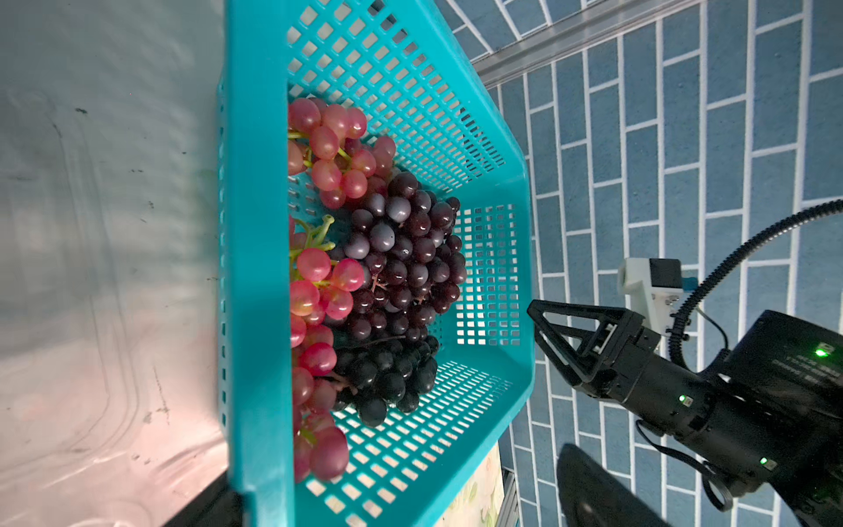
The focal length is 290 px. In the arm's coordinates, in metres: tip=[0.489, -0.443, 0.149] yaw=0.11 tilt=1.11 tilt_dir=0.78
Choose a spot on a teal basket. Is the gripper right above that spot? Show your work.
Teal basket: at (379, 57)
Where the gripper would land: (219, 396)
Gap right in the picture ~ 0.042 m
Gap up in the picture ~ 0.189 m
Picture right, in the arm's axes = (cos(yaw), sin(yaw)) = (cos(0.11), sin(0.11)) = (0.994, 0.110)
Picture up, in the arm's axes = (-sin(yaw), cos(yaw)) = (-0.110, 0.994)
Move = gap right * picture right + gap up * picture up = 0.042 * (0.994, 0.110) + 0.189 * (-0.110, 0.994) = (0.021, 0.192) m
New position = tip + move = (0.489, -0.443) + (0.021, 0.192) = (0.510, -0.251) m
Distance to move = sqrt(0.021**2 + 0.192**2) = 0.193 m
Lined up (within 0.02 m)? 0.193 >= 0.02, so no
